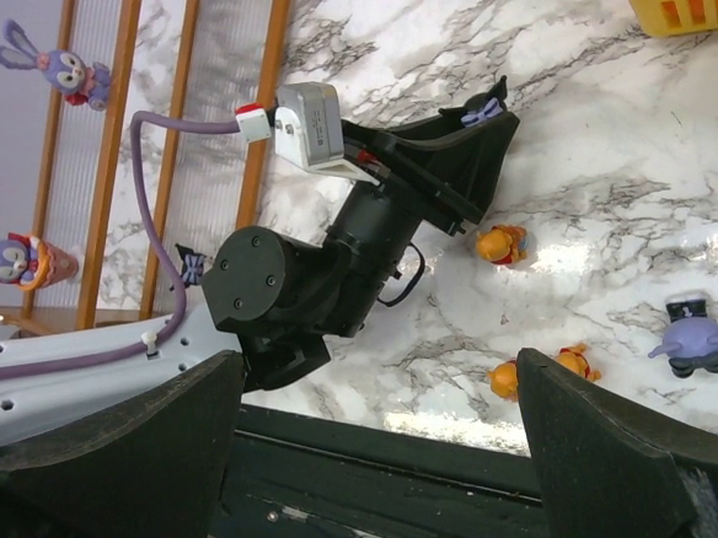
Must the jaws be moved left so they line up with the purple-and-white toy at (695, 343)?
no

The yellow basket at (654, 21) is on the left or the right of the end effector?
To line up with the yellow basket at (654, 21), the gripper must shift right.

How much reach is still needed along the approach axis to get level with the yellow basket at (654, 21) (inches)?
To be level with the yellow basket at (654, 21), the gripper must still advance 10.2 in.

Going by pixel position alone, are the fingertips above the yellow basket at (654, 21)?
No.

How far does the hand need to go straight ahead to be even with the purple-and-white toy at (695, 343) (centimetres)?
Ignoring sideways offset, the purple-and-white toy at (695, 343) is ahead of the fingertips along the gripper's axis by 8.6 cm.

